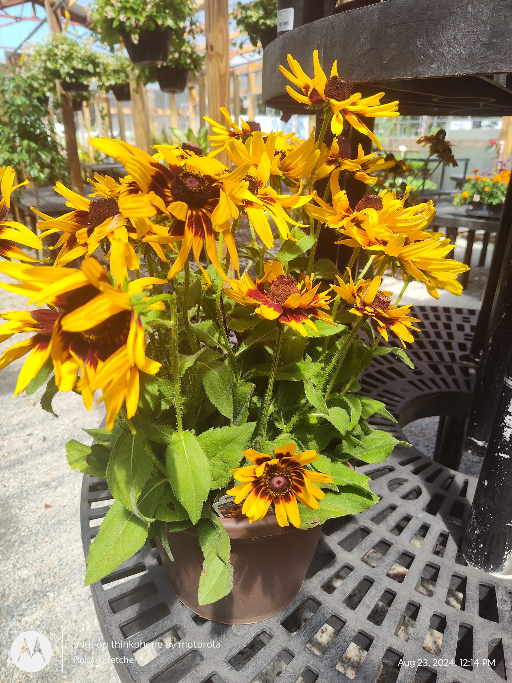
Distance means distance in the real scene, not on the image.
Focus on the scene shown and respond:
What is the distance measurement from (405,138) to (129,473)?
9.73m

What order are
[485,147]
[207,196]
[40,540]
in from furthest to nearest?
[485,147]
[40,540]
[207,196]

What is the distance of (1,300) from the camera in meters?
2.96

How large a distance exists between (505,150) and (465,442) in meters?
6.20

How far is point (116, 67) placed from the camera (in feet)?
12.2

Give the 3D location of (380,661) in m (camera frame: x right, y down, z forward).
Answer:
(0.16, 0.40, 0.56)

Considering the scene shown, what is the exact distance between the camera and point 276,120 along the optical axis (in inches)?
290

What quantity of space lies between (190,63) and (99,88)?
5.37 ft

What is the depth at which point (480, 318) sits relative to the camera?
1225 millimetres

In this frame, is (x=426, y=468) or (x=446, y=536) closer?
(x=446, y=536)

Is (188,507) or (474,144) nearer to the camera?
(188,507)

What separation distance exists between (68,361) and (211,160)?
223mm

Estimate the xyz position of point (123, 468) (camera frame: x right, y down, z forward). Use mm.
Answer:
(-142, 136, 480)

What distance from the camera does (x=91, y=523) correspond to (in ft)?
4.57

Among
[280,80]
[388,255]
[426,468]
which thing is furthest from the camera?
[426,468]

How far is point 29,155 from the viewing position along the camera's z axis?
10.5 ft

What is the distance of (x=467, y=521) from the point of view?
29.9 inches

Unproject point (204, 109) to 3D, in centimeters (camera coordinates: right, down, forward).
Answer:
(-35, -157, 304)

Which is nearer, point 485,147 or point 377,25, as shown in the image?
point 377,25

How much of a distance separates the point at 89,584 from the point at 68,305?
38cm

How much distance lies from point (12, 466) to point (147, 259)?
1384 mm

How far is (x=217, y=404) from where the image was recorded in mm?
527

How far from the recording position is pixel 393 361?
1234 mm
